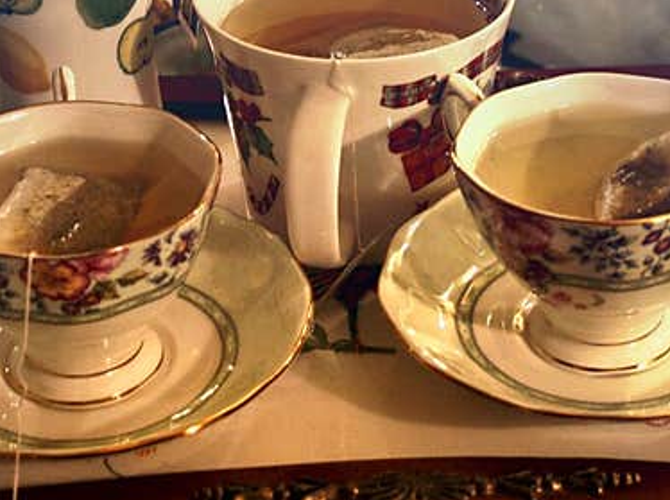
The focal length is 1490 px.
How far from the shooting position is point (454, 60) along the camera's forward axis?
500 mm

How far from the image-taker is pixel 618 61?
27.3 inches

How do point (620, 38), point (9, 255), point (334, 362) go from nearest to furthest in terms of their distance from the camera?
1. point (9, 255)
2. point (334, 362)
3. point (620, 38)

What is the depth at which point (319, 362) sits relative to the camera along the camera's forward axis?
1.68ft

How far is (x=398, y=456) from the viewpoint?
1.55ft

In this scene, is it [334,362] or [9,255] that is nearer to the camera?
[9,255]

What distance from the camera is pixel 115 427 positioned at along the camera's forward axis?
1.54 ft

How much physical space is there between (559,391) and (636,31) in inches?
12.1

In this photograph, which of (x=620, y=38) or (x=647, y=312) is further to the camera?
(x=620, y=38)

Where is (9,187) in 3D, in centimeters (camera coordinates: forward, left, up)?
(49, 11, 2)

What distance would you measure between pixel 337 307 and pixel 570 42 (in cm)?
24

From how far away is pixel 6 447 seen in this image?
0.46m

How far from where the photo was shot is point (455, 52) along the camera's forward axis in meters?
0.50

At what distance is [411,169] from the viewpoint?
0.53 meters

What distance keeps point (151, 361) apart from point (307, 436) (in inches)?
2.2

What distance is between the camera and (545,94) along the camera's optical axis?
0.49 meters

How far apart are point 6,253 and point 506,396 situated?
0.51ft

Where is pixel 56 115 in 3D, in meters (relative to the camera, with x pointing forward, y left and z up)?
(0.50, 0.09, 0.04)

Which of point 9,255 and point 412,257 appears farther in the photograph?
point 412,257

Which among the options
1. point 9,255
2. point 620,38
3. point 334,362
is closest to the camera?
point 9,255

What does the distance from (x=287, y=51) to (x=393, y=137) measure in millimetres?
59

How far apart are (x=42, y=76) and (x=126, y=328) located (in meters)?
0.14

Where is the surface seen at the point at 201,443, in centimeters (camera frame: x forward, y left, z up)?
(48, 4, -6)
